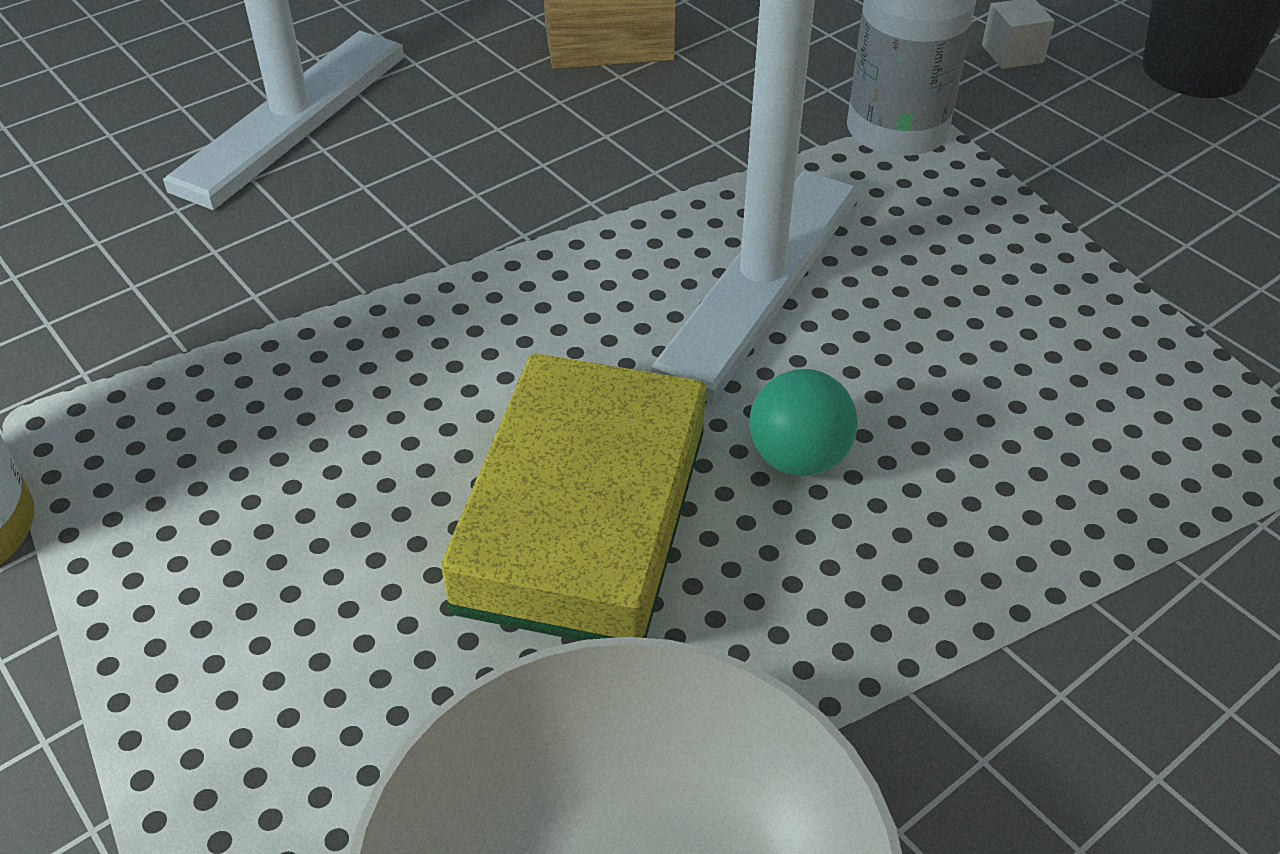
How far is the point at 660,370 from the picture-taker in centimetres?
56.0

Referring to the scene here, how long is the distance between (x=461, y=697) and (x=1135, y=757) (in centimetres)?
22.9

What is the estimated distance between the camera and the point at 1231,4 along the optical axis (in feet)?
2.210

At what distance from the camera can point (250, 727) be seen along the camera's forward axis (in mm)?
453

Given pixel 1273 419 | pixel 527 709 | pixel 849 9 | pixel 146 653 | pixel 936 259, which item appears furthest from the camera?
pixel 849 9

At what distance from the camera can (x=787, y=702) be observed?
41.9 cm

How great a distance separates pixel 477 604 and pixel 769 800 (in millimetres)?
127

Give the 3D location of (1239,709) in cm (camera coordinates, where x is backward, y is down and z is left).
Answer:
(-46.0, 9.9, -21.0)

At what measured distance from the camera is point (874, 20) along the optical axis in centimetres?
64.2

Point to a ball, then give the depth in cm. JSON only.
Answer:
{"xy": [803, 422], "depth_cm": 50.2}

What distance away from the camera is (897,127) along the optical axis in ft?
2.203

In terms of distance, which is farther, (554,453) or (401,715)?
(554,453)

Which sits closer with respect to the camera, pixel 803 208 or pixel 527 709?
pixel 527 709

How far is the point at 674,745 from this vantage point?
434 millimetres

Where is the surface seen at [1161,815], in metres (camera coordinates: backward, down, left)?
(-0.433, 0.128, -0.172)

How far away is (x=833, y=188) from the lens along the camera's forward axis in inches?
25.36

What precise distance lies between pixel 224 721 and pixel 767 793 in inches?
7.42

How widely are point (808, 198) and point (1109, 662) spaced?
27.1 centimetres
